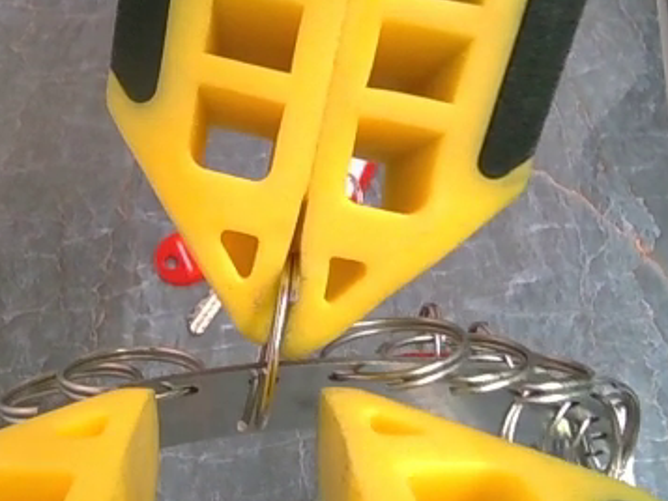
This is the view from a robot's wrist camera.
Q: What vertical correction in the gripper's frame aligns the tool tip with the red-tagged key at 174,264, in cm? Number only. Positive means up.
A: -9.1
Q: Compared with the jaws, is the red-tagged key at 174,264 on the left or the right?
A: left
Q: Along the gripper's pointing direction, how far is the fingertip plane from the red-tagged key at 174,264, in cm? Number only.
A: 16.6
